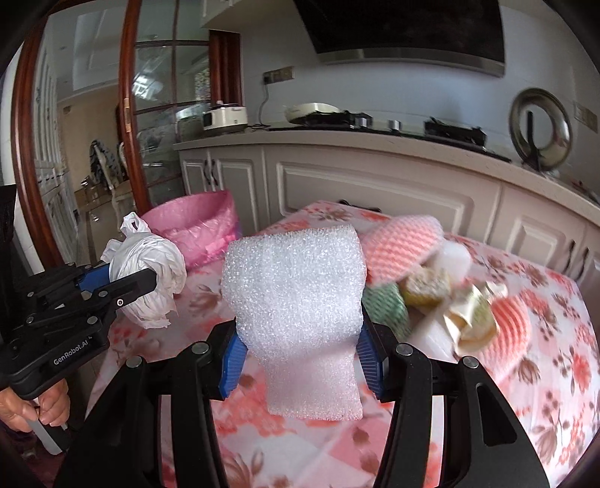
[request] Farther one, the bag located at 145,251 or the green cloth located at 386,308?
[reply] The green cloth.
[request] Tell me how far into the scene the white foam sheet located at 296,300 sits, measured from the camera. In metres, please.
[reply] Around 0.087 m.
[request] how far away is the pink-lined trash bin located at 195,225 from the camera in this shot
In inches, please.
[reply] Around 14.7 in.
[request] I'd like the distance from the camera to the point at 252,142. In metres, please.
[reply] Around 0.752 m.
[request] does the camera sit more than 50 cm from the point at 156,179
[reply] Yes.
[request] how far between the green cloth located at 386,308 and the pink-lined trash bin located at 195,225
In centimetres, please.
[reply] Around 32.9 cm.
